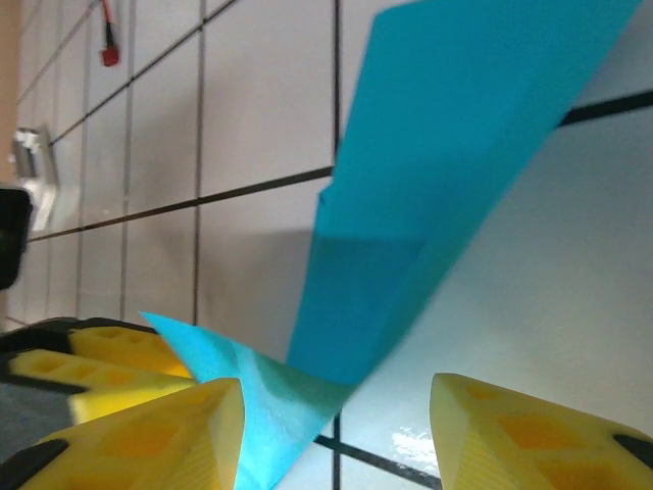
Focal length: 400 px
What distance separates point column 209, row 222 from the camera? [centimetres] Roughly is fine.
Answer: 21 cm
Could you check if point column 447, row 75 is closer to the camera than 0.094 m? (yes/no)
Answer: no
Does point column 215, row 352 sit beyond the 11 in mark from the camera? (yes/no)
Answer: no
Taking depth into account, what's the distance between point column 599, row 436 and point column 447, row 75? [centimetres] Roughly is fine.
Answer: 10 cm
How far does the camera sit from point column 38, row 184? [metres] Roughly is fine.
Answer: 0.40 m
